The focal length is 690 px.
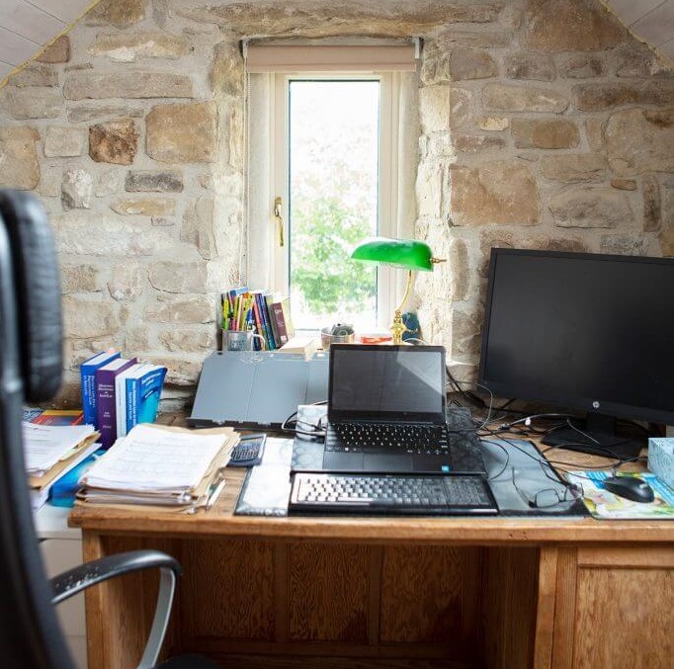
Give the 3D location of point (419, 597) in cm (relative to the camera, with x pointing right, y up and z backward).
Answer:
(26, -84, -221)

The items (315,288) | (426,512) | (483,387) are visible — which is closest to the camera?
(426,512)

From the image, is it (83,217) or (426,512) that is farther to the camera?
(83,217)

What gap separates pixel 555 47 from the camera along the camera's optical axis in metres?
1.99

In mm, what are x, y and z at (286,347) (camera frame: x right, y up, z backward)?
(-160, -40, -2176)

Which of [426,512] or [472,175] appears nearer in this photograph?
[426,512]

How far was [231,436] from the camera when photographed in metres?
1.78

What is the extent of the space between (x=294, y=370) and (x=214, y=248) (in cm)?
46

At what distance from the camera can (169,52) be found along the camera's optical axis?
2037mm

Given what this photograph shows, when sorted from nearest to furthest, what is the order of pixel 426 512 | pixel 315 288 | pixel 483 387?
pixel 426 512, pixel 483 387, pixel 315 288

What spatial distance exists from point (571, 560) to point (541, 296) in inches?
28.6

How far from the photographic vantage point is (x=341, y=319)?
8.17 feet

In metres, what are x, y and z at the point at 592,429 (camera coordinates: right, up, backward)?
(0.70, -0.26, -1.90)

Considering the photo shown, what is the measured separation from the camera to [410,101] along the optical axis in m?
2.33

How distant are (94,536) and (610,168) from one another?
1.69 metres

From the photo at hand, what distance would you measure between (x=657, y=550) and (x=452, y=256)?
3.25 ft

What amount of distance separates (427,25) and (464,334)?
0.92 m

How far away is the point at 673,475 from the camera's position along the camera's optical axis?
1580 millimetres

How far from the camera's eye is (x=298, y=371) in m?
2.04

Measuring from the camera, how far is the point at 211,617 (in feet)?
7.29

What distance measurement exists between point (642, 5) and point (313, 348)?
1.34m

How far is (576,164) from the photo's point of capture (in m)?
2.02
